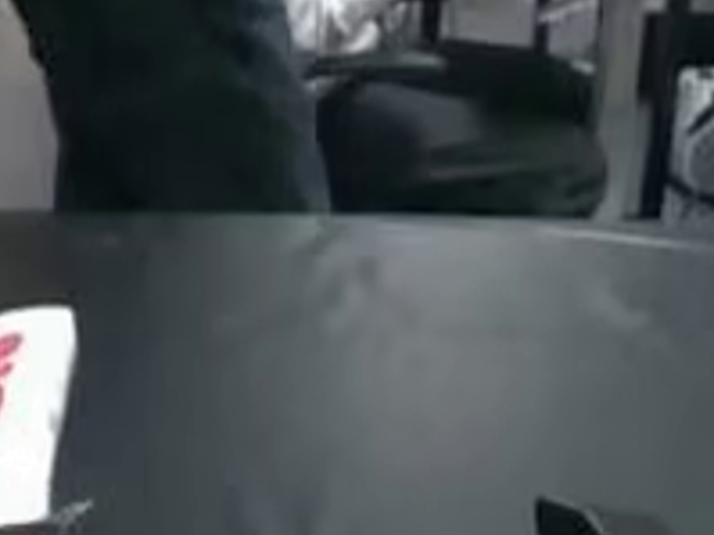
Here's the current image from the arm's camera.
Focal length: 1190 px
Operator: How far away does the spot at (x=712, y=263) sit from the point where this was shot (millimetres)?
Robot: 656mm
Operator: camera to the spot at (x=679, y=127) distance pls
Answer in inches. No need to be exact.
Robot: 108in
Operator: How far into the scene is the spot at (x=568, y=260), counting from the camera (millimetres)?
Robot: 654mm
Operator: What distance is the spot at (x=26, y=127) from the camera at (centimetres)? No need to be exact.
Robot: 339cm
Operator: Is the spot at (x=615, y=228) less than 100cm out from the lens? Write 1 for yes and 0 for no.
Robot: 1
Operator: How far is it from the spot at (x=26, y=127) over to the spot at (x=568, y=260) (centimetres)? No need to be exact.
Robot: 297cm
